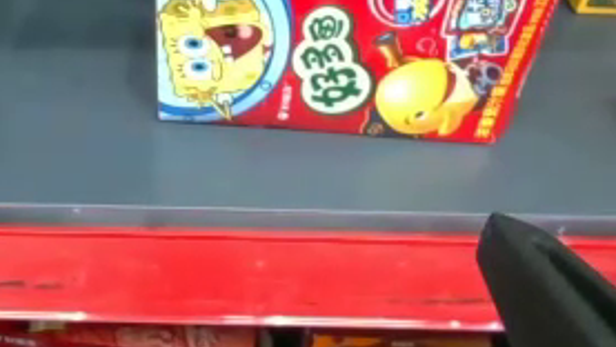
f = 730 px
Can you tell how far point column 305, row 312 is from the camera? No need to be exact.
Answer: about 0.33 meters
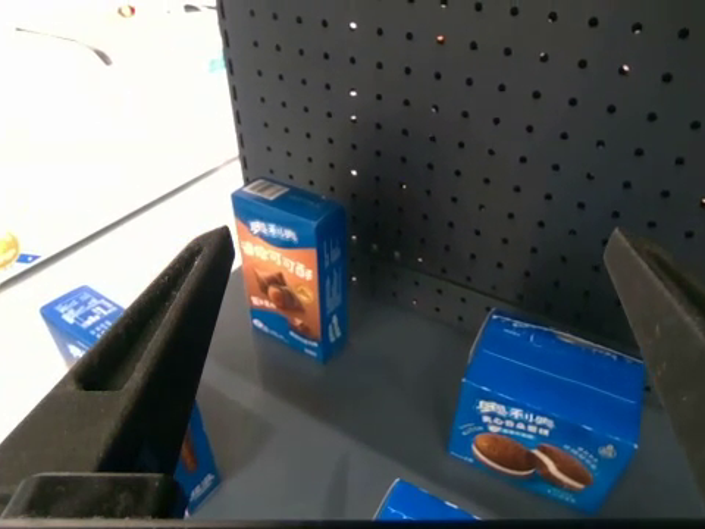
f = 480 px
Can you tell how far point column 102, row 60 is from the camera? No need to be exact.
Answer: about 2.08 meters
